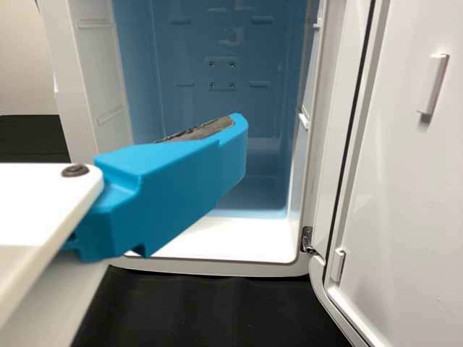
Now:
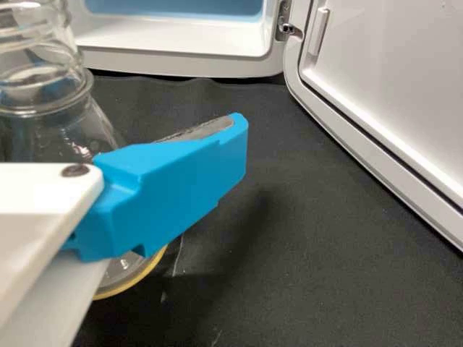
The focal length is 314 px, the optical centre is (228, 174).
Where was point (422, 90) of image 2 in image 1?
out of view
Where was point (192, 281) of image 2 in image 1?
out of view
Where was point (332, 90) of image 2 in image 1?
[355, 316]
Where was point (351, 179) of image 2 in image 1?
out of view
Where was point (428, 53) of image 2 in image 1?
[431, 330]
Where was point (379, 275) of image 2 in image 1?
out of view
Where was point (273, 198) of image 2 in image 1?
out of view
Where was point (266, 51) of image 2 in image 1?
[293, 259]
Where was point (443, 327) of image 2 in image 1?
out of view
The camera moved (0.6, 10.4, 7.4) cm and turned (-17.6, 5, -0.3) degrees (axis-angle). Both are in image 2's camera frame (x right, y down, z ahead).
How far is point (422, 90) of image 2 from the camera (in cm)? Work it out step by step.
Same point in image 1: out of view, so can't triangulate
Depth ≈ 19.0 cm
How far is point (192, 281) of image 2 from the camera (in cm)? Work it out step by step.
Same point in image 1: out of view, so can't triangulate
Depth ≈ 17.8 cm
